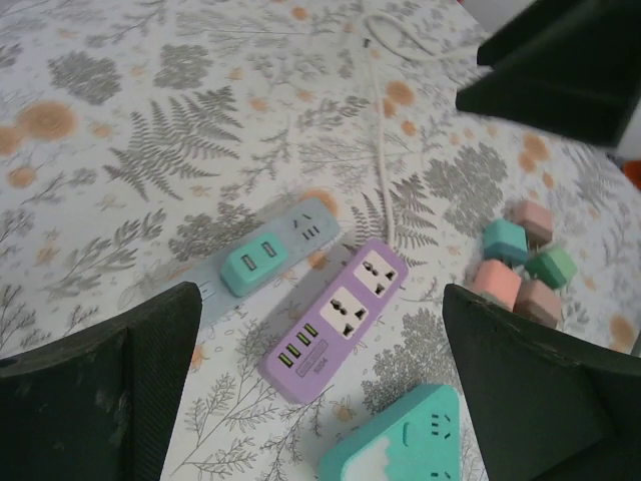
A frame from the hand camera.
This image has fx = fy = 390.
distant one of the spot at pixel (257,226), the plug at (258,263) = spot at pixel (257,226)
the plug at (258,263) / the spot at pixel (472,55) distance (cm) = 51.4
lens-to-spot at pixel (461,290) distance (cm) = 13.1
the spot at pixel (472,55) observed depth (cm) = 59.1
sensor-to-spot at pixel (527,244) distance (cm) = 45.8
